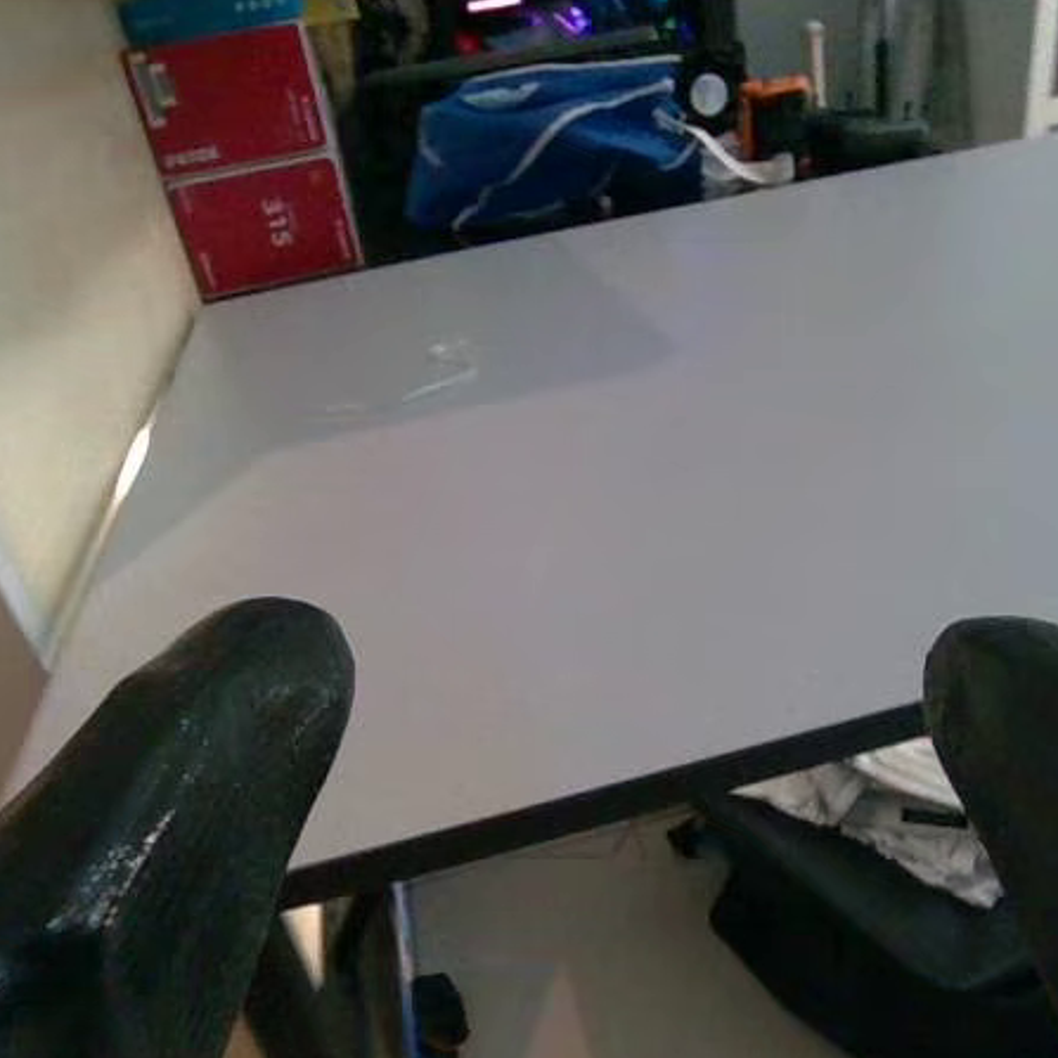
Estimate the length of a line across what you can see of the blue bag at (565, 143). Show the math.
Real size ≈ 27.7 cm
Endpoints: (409, 172), (679, 122)
Size in the image = √((679 - 409)² + (172 - 122)²) = 275 px
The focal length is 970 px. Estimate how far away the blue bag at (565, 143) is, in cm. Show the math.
Distance from the camera = focal length × real size / size in the image = 970 × 27.7 / 275 = 97.7 cm
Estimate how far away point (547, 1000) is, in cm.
95.8
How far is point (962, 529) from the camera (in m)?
0.349
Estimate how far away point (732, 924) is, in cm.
98.2
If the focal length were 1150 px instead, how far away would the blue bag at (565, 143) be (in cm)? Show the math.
Distance from the camera = focal length × real size / size in the image = 1150 × 27.7 / 275 = 115.8 cm
